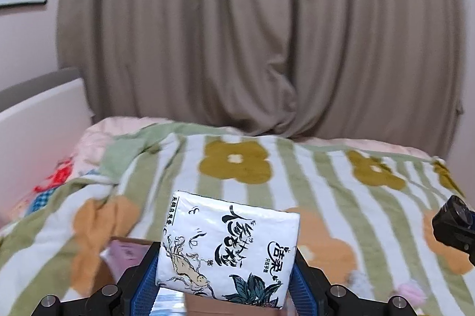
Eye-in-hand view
Edge to edge, how wide is the white tissue pack? -> About 2.4 in.
i need the depth for the white tissue pack -> About 3.7 in.
